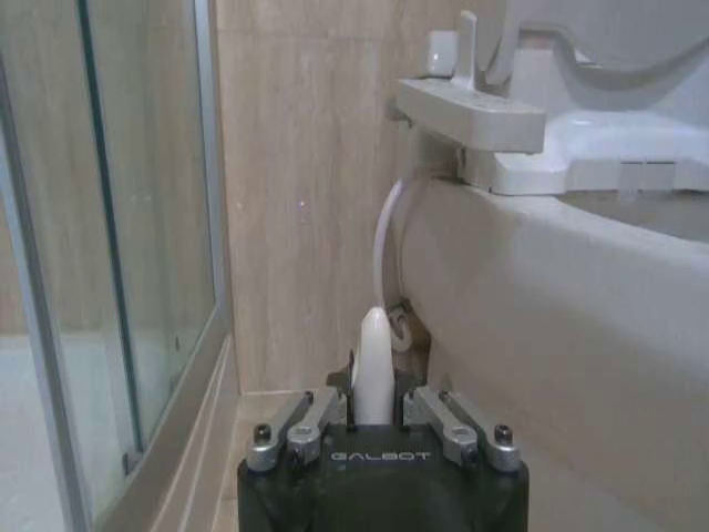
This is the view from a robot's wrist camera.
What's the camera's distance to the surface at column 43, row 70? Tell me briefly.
Close to 305 mm.
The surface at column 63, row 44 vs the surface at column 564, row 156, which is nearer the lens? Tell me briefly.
the surface at column 63, row 44
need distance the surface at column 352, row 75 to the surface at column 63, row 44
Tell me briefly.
Estimated: 479 mm.
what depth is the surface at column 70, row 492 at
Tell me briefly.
Depth: 319 mm.
